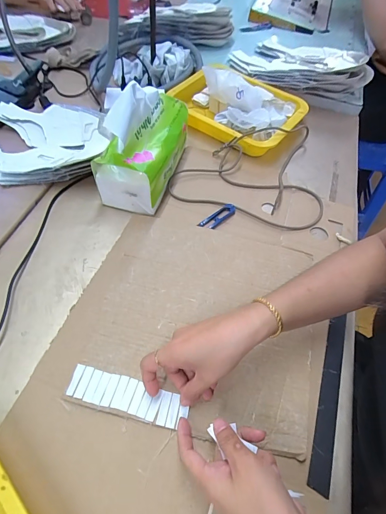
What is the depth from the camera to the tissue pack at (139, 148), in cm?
49.2
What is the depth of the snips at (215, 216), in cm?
50.6
